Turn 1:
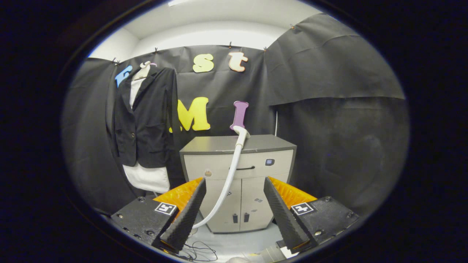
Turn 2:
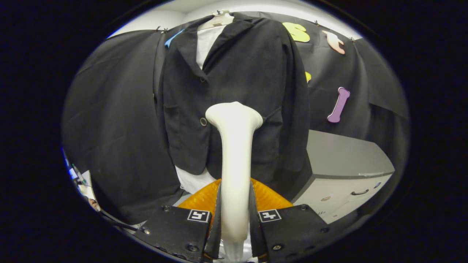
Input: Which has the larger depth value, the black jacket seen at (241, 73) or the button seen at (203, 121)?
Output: The button.
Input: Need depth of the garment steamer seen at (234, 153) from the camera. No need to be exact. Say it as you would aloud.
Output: Thirteen centimetres.
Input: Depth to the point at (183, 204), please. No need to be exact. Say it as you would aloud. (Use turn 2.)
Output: Seven centimetres.
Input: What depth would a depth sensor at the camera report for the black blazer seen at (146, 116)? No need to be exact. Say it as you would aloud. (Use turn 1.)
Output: Forty-five centimetres.
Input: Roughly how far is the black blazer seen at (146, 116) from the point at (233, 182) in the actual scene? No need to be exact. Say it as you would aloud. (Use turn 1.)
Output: Fifty-six centimetres.
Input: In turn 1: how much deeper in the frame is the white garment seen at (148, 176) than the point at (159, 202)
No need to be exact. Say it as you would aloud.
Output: Forty-two centimetres.
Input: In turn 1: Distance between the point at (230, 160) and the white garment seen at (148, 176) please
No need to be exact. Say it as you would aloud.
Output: Fifty-one centimetres.
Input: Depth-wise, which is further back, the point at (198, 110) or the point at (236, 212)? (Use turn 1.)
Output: The point at (198, 110).
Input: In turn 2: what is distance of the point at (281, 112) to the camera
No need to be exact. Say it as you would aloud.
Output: Twenty-eight centimetres.
